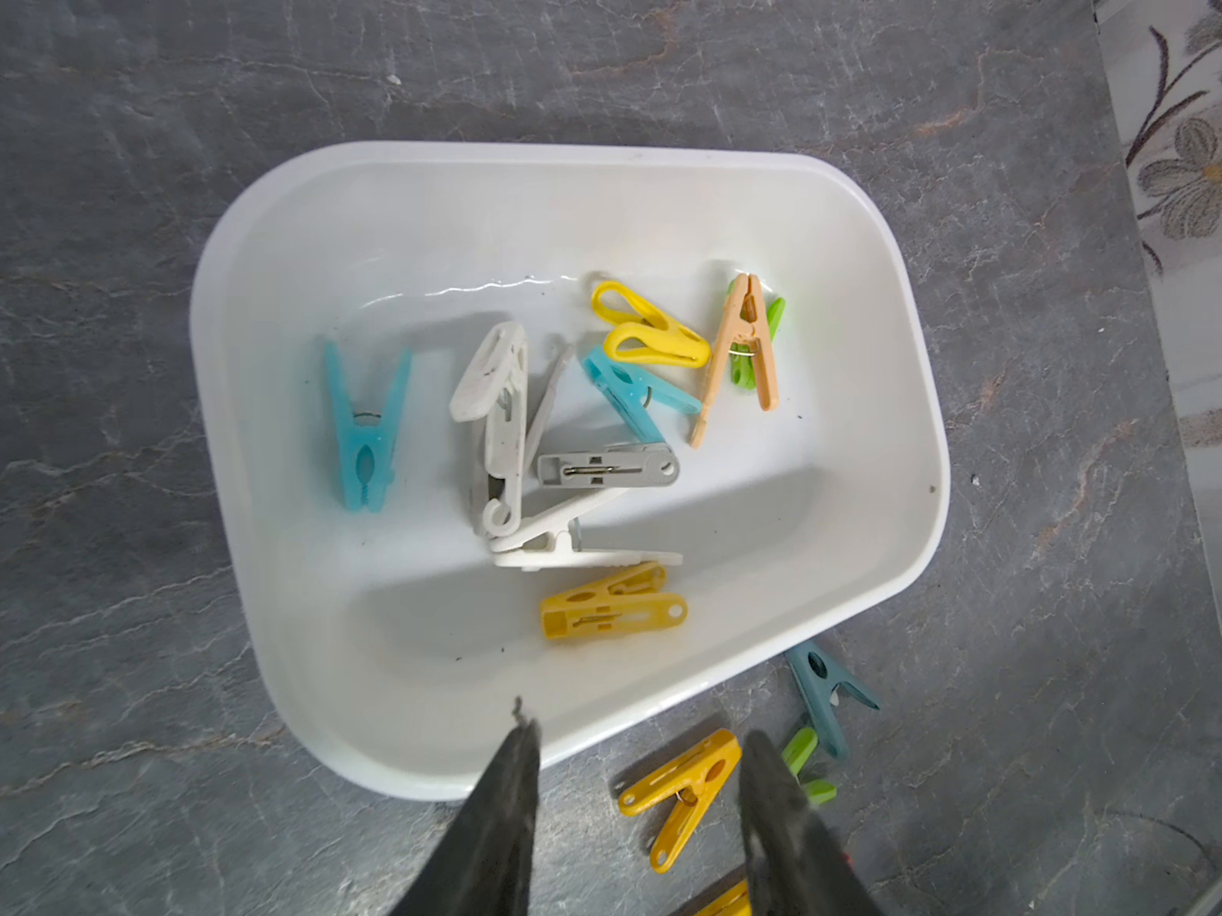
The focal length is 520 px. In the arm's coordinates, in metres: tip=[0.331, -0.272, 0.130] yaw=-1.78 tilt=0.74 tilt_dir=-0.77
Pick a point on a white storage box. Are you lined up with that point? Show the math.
White storage box: at (403, 240)
Where the gripper would land if lowered straight down: (505, 642)
Offset right in the picture ≈ -0.043 m
Offset up in the picture ≈ 0.127 m
Picture right, in the arm's axes = (cos(yaw), sin(yaw)) = (cos(-1.78), sin(-1.78)) = (-0.208, -0.978)
Picture up, in the arm's axes = (-sin(yaw), cos(yaw)) = (0.978, -0.208)
Move = offset right × picture right + offset up × picture up = -0.043 × (-0.208, -0.978) + 0.127 × (0.978, -0.208) = (0.133, 0.016) m
Target = tip + move = (0.331, -0.272) + (0.133, 0.016) = (0.464, -0.256) m
Distance to move = √(0.133² + 0.016²) = 0.134 m
Lined up (within 0.02 m)? 0.134 ≥ 0.02, so no
